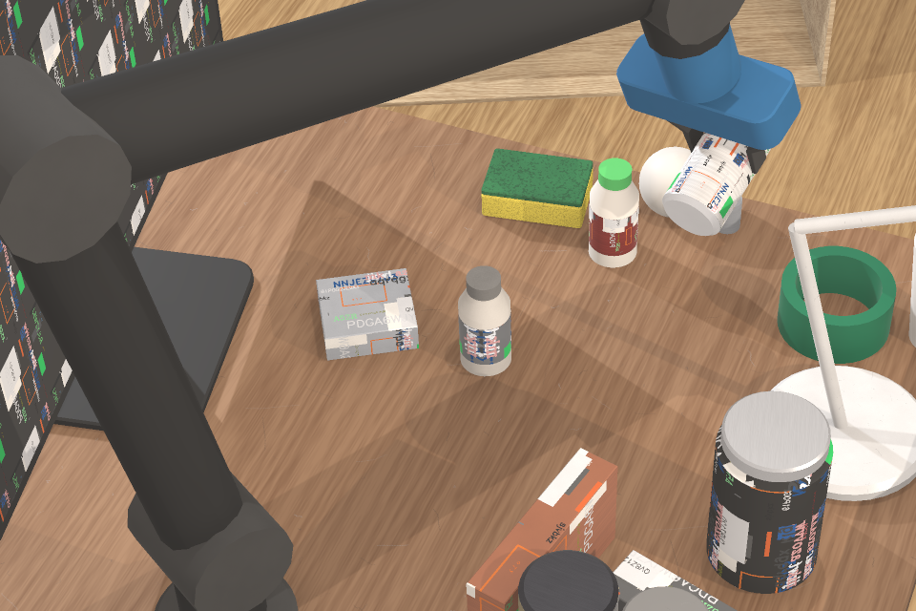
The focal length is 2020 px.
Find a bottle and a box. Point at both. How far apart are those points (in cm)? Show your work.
Bottle: at (485, 323), depth ~ 173.6 cm
Box: at (367, 314), depth ~ 180.2 cm
Offset in the image plane ~ 10.4 cm
Depth offset = 180.2 - 173.6 = 6.6 cm
Total distance = sqrt(offset in the image plane**2 + depth offset**2) = sqrt(10.4**2 + 6.6**2) = 12.3 cm
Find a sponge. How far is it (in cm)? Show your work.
Position in the image: (537, 188)
Edge pixels: (484, 181), (589, 195)
Span in pixels = sqrt((589 - 484)**2 + (195 - 181)**2) = 106 px
True span ~ 10.1 cm
Depth = focal length * true span / span in pixels = 2020 * 10.1 / 106 = 192.5 cm
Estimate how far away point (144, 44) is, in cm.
173.4
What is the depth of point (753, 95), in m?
1.542
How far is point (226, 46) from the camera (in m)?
1.240
